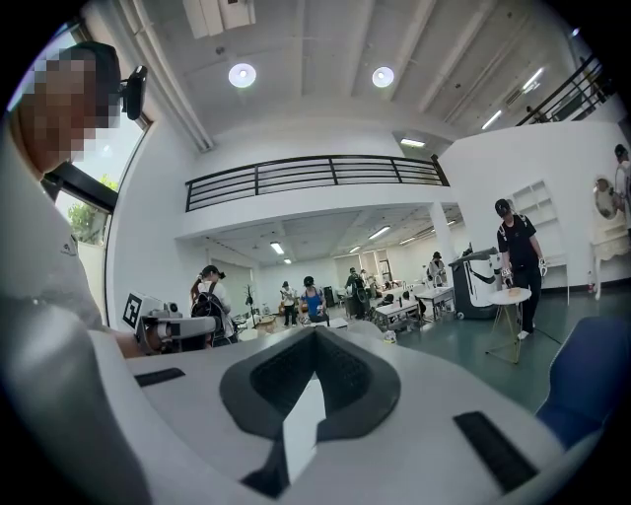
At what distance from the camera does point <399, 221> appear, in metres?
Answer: roughly 4.19 m
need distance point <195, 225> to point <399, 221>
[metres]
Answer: roughly 5.10 m
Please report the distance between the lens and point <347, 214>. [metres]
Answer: roughly 3.18 m
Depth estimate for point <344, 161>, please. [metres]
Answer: roughly 2.79 m
